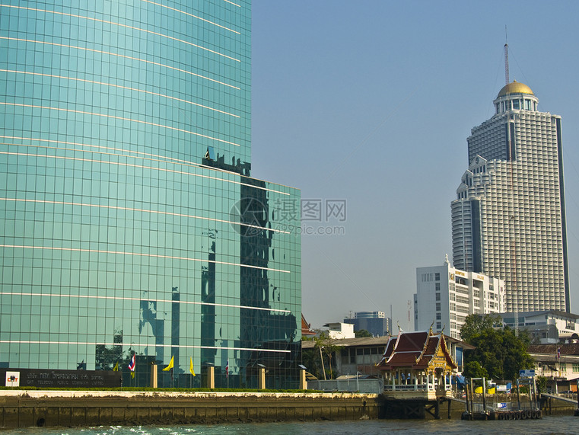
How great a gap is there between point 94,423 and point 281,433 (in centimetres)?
1908

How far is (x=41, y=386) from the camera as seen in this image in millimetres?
78281

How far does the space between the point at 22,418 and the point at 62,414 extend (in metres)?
3.88

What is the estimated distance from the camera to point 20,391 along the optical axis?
72156mm

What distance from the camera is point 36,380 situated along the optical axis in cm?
7834

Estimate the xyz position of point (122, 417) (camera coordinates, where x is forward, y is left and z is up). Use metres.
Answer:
(76.30, 16.65, -19.89)

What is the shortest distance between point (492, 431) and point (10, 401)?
152ft

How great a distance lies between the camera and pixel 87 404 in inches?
2949

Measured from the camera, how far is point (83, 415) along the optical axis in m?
74.3

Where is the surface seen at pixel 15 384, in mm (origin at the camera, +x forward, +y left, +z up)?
(77840, 27937, -16965)

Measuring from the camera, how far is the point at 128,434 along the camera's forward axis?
65.2 m

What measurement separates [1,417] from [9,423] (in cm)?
84

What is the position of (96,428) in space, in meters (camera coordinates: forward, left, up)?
(71.73, 18.16, -19.78)

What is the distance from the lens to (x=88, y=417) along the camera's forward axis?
74.6 meters

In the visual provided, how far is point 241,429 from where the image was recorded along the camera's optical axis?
244ft

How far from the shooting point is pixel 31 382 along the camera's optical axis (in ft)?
256
